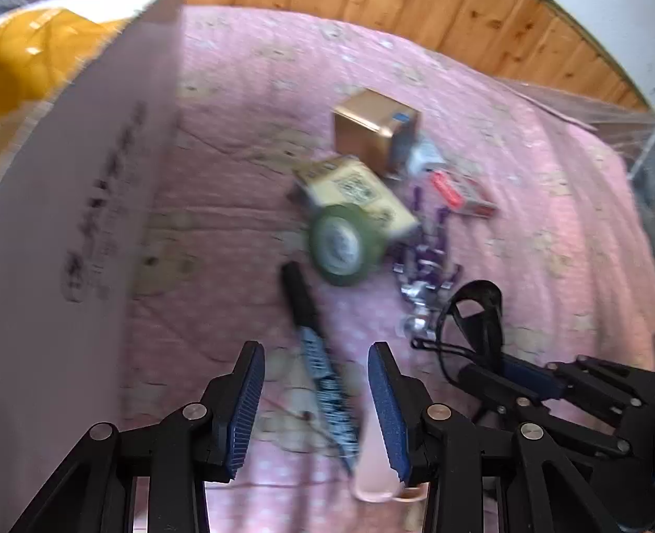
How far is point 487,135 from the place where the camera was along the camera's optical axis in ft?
1.305

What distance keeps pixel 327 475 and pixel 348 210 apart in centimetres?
14.3

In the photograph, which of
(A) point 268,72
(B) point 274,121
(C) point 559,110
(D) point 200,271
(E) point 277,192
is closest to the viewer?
(D) point 200,271

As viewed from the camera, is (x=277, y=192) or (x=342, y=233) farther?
(x=277, y=192)

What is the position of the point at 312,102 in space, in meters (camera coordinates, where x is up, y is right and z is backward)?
(0.160, -0.013, -0.285)

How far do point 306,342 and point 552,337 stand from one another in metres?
0.238

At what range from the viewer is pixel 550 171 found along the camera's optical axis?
388 millimetres

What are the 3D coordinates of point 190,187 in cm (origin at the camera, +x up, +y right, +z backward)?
(5.2, -9.1, -19.6)

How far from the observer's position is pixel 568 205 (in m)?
0.374

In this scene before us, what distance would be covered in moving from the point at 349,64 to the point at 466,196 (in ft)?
0.802

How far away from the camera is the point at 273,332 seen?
6.72 inches

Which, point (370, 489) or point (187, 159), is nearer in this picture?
point (370, 489)

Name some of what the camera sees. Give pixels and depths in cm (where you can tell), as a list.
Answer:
- marker pen (317, 365): 16.2 cm
- box (56, 212)

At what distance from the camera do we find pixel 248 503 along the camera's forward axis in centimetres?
12.2

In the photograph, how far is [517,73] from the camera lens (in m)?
0.478

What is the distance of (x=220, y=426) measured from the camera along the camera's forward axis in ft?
0.232

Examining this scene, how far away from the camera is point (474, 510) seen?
4.4 centimetres

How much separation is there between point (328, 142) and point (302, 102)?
61 mm
